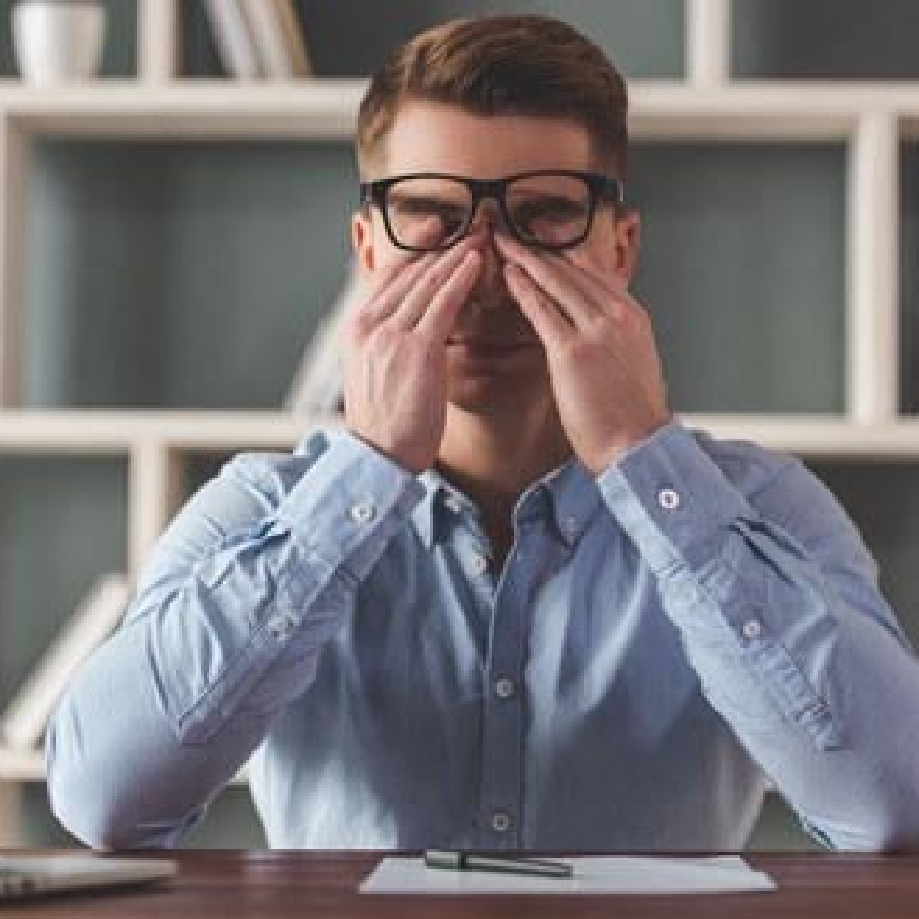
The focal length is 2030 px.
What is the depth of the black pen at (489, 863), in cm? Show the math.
Opposite edges: (423, 857), (573, 870)
Physical span parallel to the image plane ≈ 8.8 cm
Span in pixels = √((573 − 423)² + (870 − 857)²) = 151 px
Distance = focal length × physical span / span in pixels = 2030 × 8.8 / 151 = 118.3 cm
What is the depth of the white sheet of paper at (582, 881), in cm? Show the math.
Opposite edges: (362, 881), (768, 876)
Physical span parallel to the image plane ≈ 23.0 cm
Span in pixels = √((768 − 362)² + (881 − 876)²) = 406 px
Distance = focal length × physical span / span in pixels = 2030 × 23.0 / 406 = 115.0 cm
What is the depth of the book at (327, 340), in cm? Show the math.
Opposite edges: (355, 259), (293, 413)
Physical span parallel to the image plane ≈ 22.9 cm
Span in pixels = √((355 − 293)² + (413 − 259)²) = 166 px
Distance = focal length × physical span / span in pixels = 2030 × 22.9 / 166 = 280.0 cm
